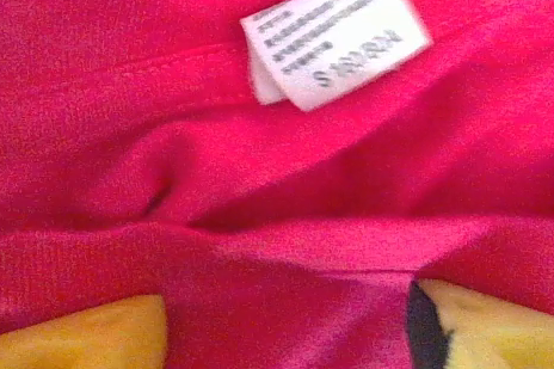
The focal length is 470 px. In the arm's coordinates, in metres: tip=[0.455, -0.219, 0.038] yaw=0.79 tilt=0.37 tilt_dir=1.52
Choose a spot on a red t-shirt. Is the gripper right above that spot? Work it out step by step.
Red t-shirt: at (96, 159)
Spot straight below the gripper: (282, 299)
Error right in the picture ~ -0.035 m
Error up in the picture ~ 0.029 m
Picture right, in the arm's axes = (cos(yaw), sin(yaw)) = (cos(0.79), sin(0.79)) = (0.704, 0.710)
Picture up, in the arm's axes = (-sin(yaw), cos(yaw)) = (-0.710, 0.704)
Move = error right * picture right + error up * picture up = -0.035 * (0.704, 0.710) + 0.029 * (-0.710, 0.704) = (-0.045, -0.004) m
Goal = tip + move = (0.455, -0.219) + (-0.045, -0.004) = (0.410, -0.223) m
Distance to move = sqrt((-0.045)**2 + (-0.004)**2) = 0.045 m
Lined up (within 0.02 m)? 0.045 >= 0.02, so no
